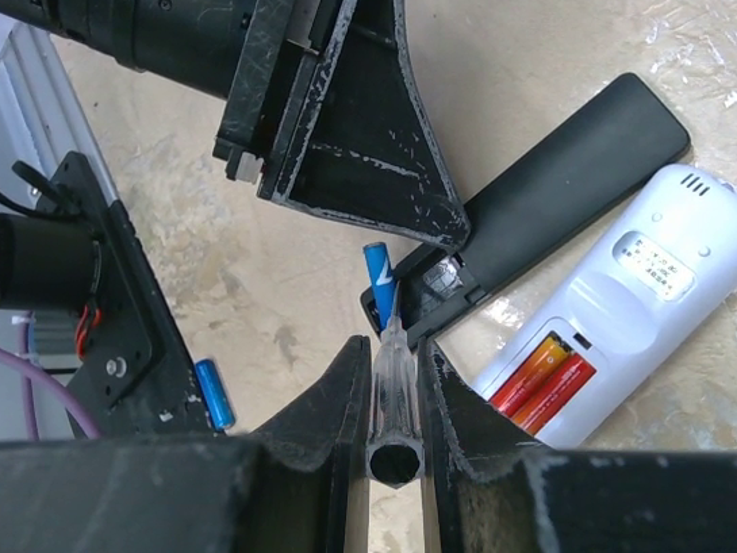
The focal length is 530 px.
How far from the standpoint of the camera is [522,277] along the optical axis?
0.22 meters

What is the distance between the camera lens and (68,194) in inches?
16.49

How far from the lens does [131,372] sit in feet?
1.16

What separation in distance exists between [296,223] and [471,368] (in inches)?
5.07

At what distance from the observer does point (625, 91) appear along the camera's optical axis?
0.626 feet

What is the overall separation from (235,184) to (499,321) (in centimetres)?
18.9

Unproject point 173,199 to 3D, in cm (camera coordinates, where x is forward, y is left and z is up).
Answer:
(36.5, 13.0, 5.2)

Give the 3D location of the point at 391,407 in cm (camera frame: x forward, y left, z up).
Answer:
(11.4, -0.5, -2.8)

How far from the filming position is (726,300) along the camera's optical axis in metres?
0.18

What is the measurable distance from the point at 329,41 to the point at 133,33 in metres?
0.06

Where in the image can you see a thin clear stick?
(394, 388)

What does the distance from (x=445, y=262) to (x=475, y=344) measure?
3.8 cm

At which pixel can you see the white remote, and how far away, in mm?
[661,271], 170 mm

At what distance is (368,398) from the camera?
0.11 meters

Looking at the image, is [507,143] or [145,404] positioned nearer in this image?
[507,143]

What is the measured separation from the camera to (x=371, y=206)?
0.20 metres

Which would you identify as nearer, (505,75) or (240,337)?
(505,75)

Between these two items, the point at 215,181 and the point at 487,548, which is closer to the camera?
the point at 487,548

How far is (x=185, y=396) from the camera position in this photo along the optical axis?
0.33 meters
